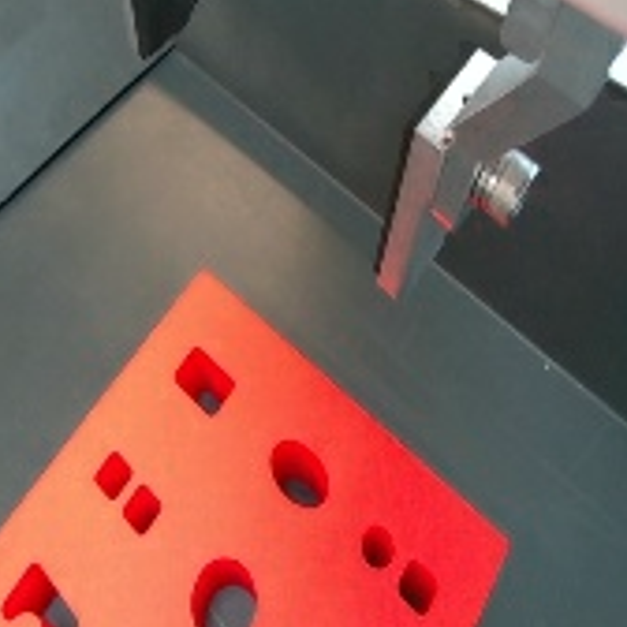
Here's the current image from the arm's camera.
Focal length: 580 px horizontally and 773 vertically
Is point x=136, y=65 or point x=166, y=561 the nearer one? point x=166, y=561
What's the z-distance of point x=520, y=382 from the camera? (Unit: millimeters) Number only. 430
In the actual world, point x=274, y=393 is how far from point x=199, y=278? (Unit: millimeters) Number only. 83
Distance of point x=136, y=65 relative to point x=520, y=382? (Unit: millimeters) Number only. 395
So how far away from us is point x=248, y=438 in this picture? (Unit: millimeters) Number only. 353
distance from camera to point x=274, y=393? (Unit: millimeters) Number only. 365
